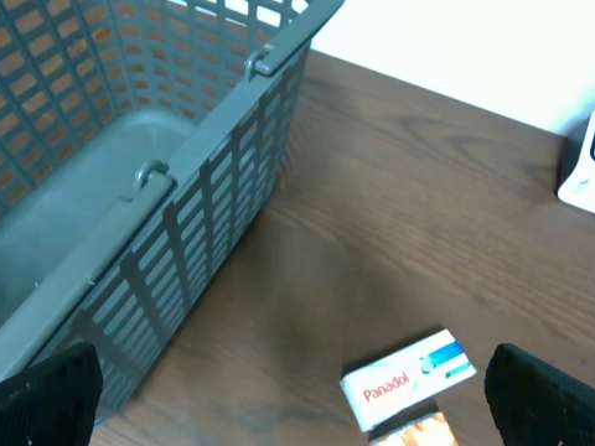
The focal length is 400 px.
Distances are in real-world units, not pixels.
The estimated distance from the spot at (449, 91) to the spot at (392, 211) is 0.276 m.
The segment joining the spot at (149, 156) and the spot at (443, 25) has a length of 0.463 m.
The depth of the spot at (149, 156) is 0.504 m.
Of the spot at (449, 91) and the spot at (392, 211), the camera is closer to the spot at (392, 211).
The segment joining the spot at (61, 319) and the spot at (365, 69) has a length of 0.654 m.
